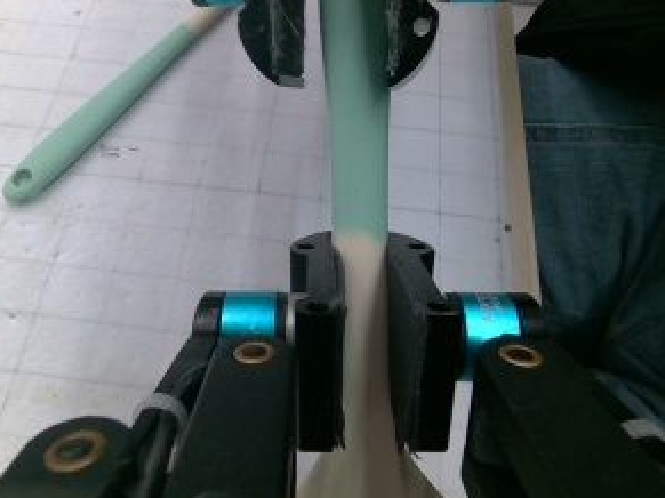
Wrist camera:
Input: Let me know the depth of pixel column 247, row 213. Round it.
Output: It's 7 inches away.
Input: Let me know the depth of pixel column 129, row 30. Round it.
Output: It's 9 inches away.
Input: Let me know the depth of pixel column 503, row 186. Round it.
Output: It's 8 inches away.
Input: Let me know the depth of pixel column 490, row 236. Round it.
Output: It's 8 inches away.
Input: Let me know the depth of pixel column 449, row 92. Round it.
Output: It's 9 inches away.
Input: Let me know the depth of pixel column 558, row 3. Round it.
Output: It's 13 inches away.
